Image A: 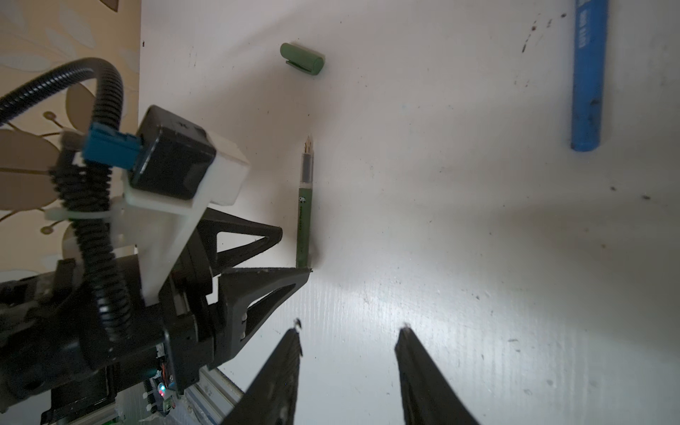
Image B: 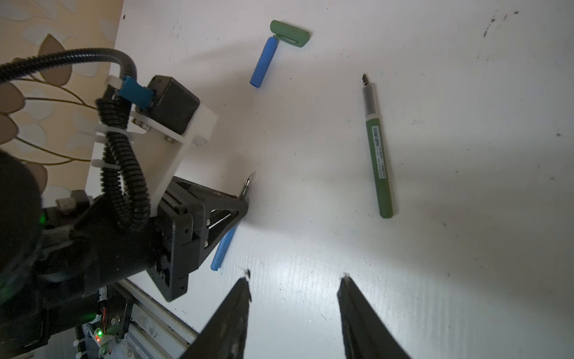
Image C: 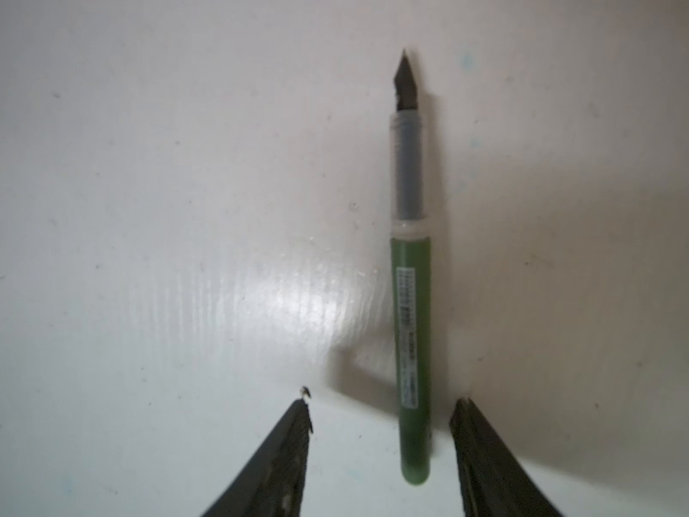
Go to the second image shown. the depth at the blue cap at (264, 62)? 250 mm
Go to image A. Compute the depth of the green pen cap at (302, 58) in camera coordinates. 226 mm
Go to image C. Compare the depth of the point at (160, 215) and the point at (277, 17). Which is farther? the point at (160, 215)
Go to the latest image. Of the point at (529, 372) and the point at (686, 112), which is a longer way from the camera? the point at (529, 372)
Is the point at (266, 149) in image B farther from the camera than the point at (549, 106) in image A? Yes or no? yes
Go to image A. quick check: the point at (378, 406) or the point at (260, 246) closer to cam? the point at (378, 406)
